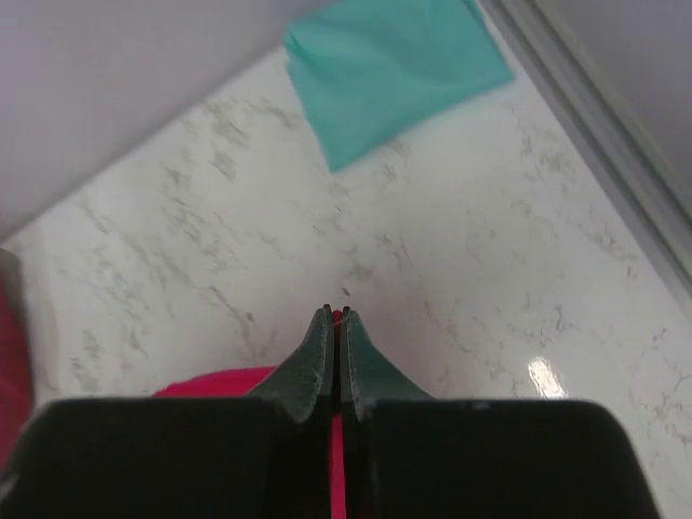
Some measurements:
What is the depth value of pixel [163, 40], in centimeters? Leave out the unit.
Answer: 50.4
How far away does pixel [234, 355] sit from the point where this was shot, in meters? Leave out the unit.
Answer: 0.519
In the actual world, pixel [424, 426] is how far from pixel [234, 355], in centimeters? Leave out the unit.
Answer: 51.7
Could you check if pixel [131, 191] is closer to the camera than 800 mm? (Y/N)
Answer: Y.
